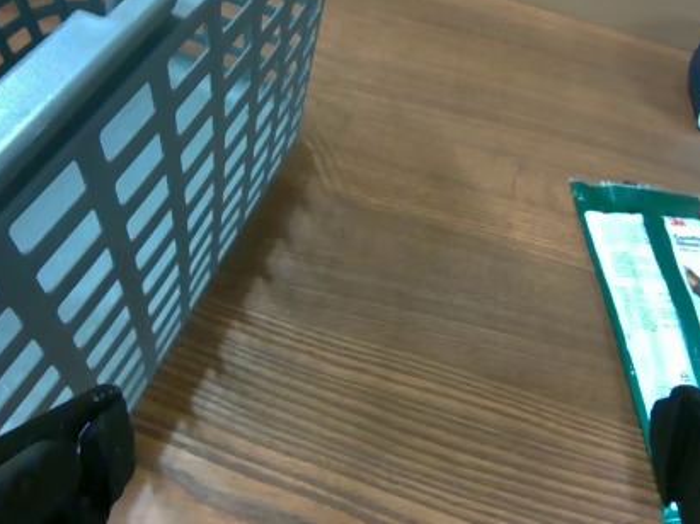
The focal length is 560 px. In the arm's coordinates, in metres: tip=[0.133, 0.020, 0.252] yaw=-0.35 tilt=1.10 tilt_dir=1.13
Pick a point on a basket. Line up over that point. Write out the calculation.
Basket: pixel (82, 74)
Going straight down, the gripper lands: below the picture
Gap right in the picture ≈ -0.076 m
Gap up in the picture ≈ 0.077 m
Picture right, in the arm's axes = (cos(yaw), sin(yaw)) = (cos(-0.35), sin(-0.35)) = (0.939, -0.343)
Picture up, in the arm's axes = (-sin(yaw), cos(yaw)) = (0.343, 0.939)
Move = gap right × picture right + gap up × picture up = -0.076 × (0.939, -0.343) + 0.077 × (0.343, 0.939) = (-0.045, 0.098) m
Target = tip + move = (0.133, 0.020) + (-0.045, 0.098) = (0.088, 0.118) m
Distance to move = √((-0.045)² + 0.098²) = 0.108 m
Lined up before moving (within 0.02 m)? 0.108 ≥ 0.02, so no
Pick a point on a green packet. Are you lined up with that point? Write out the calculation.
Green packet: pixel (688, 336)
Going straight down, the gripper lands: below the picture
Gap right in the picture ≈ 0.275 m
Gap up in the picture ≈ 0.153 m
Picture right, in the arm's axes = (cos(yaw), sin(yaw)) = (cos(-0.35), sin(-0.35)) = (0.939, -0.343)
Picture up, in the arm's axes = (-sin(yaw), cos(yaw)) = (0.343, 0.939)
Move = gap right × picture right + gap up × picture up = 0.275 × (0.939, -0.343) + 0.153 × (0.343, 0.939) = (0.311, 0.049) m
Target = tip + move = (0.133, 0.020) + (0.311, 0.049) = (0.444, 0.069) m
Distance to move = √(0.311² + 0.049²) = 0.315 m
Lined up (within 0.02 m)? 0.315 ≥ 0.02, so no
